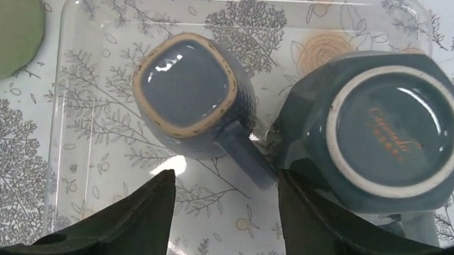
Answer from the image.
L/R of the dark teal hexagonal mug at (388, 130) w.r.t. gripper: right
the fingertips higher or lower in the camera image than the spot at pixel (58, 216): higher
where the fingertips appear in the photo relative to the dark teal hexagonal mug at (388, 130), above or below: below
